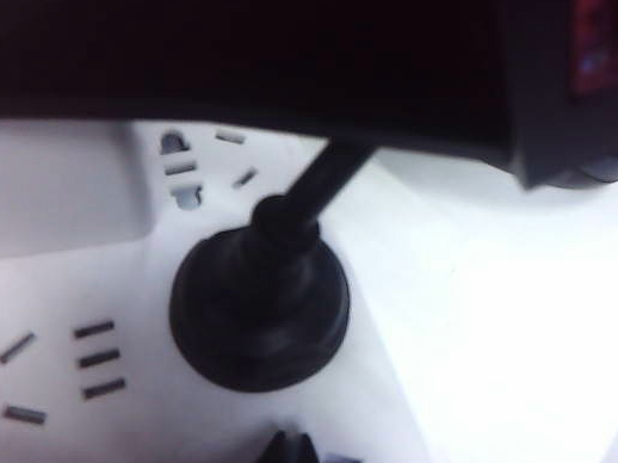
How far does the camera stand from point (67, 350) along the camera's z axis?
0.388ft

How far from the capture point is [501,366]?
144 millimetres

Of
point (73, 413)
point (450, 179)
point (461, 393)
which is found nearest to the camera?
point (73, 413)

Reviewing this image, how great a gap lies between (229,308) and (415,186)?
79 millimetres

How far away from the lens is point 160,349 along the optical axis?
0.121 meters

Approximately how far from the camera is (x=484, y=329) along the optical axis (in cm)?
14.8

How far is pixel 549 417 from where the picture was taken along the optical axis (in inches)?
5.49

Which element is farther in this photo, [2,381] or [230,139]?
[230,139]

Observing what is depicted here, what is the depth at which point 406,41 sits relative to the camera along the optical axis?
0.175 feet

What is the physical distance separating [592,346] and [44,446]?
13.8 cm

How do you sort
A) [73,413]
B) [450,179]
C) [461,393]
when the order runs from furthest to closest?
[450,179]
[461,393]
[73,413]

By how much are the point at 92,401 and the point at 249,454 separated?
0.034 metres

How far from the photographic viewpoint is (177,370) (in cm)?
11.9

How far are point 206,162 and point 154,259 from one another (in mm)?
30

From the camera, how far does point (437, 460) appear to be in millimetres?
128

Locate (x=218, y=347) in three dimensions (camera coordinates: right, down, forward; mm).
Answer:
(-18, 24, 112)

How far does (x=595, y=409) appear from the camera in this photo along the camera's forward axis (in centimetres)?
14.2

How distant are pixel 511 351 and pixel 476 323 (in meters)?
0.012

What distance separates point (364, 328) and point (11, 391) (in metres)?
0.077

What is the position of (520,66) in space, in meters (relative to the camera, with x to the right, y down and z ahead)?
(0.018, -0.014, 0.045)

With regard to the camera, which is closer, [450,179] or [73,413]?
[73,413]

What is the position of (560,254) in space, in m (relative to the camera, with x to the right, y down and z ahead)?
(0.077, 0.007, 0.163)
